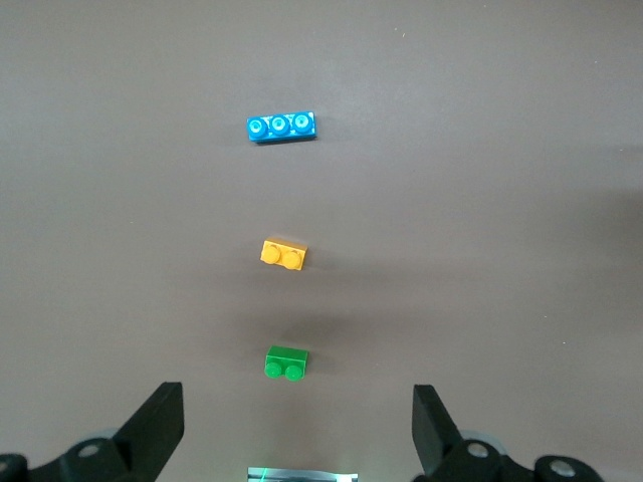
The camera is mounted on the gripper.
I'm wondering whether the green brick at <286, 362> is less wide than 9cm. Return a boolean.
True

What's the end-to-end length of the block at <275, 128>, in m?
Probably 0.093m.

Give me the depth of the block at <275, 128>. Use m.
0.541m.

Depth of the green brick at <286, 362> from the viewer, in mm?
About 605mm from the camera.

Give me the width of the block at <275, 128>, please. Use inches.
Roughly 1.4in.

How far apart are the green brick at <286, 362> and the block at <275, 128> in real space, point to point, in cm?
Best guess: 35.1cm.

